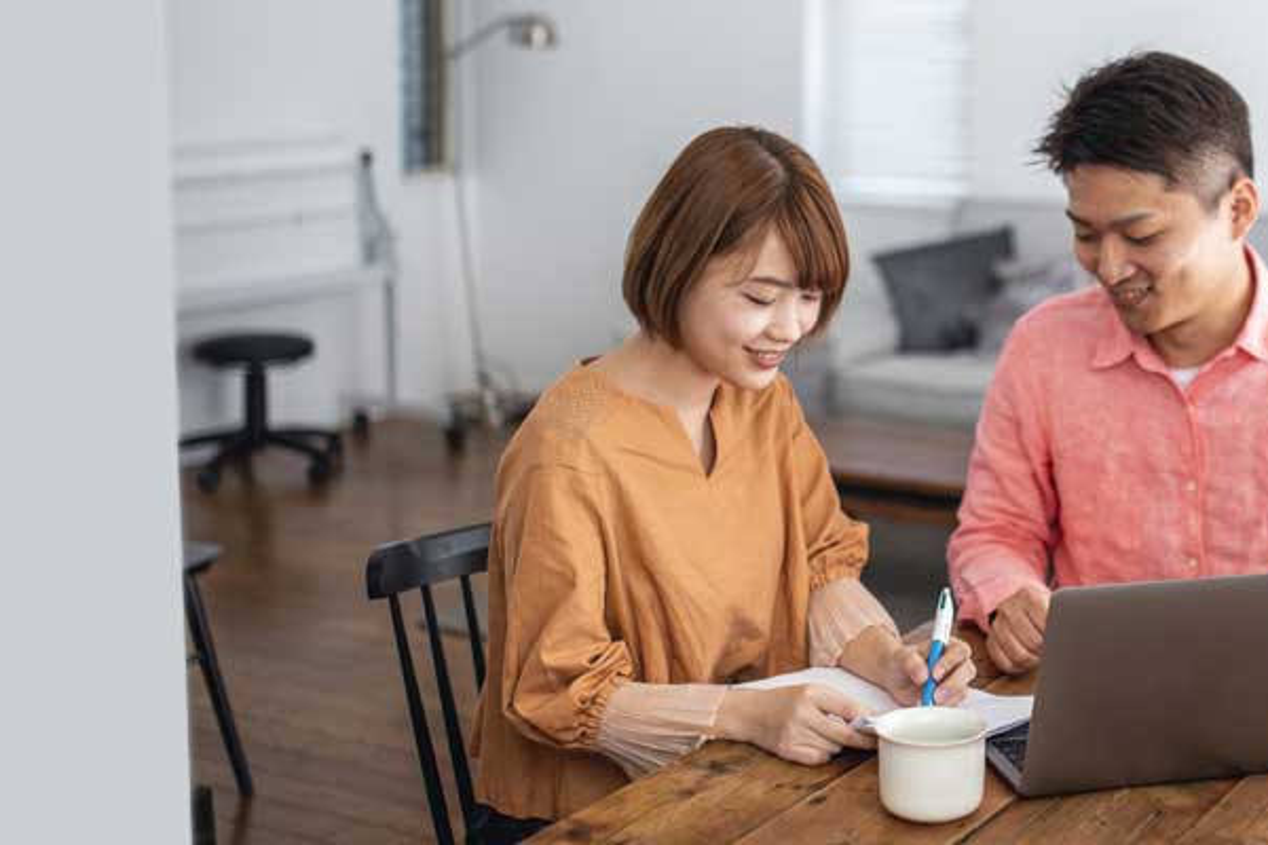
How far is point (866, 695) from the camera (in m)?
1.85
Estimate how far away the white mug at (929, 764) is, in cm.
158.0
